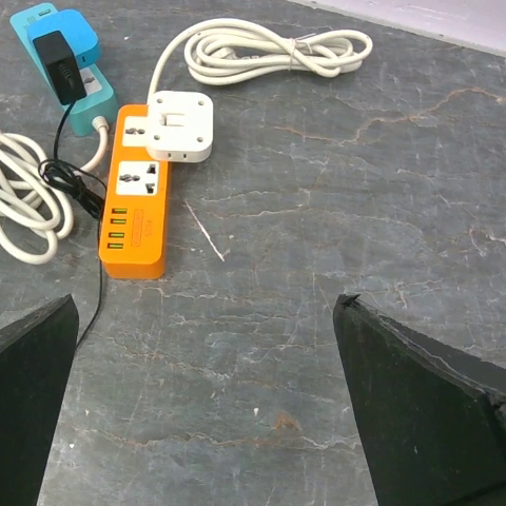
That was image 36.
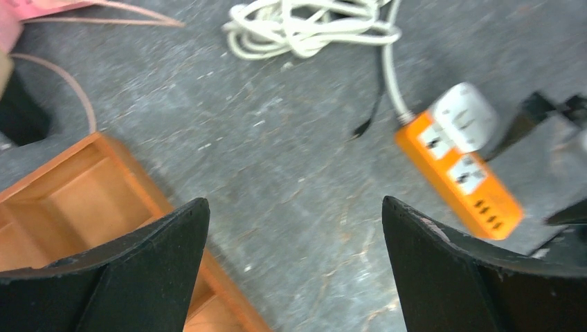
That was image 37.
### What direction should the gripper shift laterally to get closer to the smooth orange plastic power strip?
right

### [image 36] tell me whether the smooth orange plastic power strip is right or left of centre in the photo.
left

